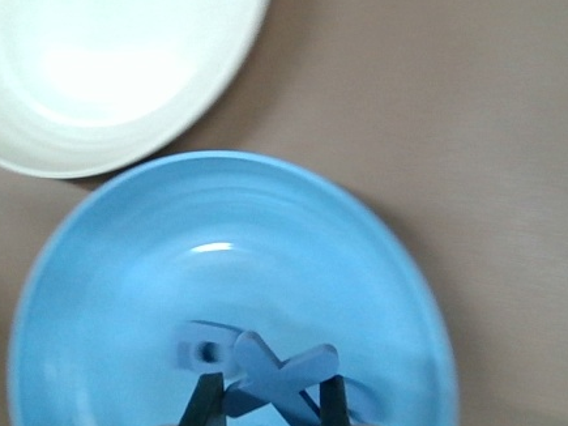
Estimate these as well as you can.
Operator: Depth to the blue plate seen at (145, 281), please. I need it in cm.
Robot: Estimated at 24.7 centimetres.
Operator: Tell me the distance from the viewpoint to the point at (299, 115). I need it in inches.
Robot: 9.3 inches, roughly.
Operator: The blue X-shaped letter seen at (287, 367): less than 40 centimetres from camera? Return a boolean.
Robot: True
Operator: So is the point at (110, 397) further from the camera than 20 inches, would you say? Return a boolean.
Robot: False
